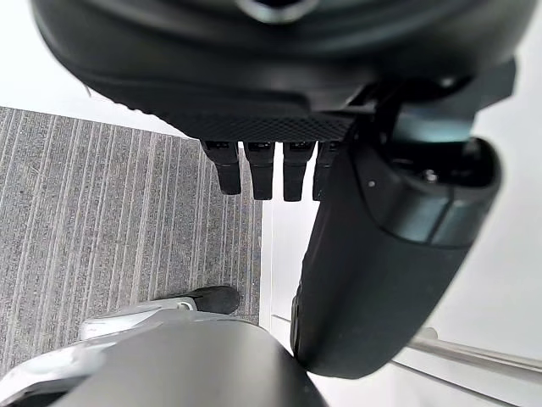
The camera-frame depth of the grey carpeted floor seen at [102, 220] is 54.8 centimetres.
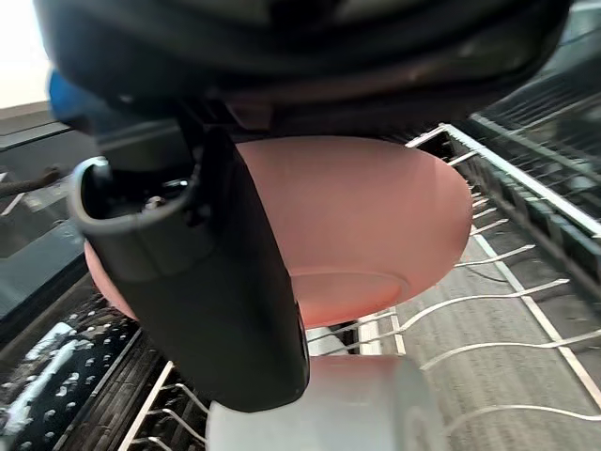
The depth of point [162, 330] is 5.8 centimetres.
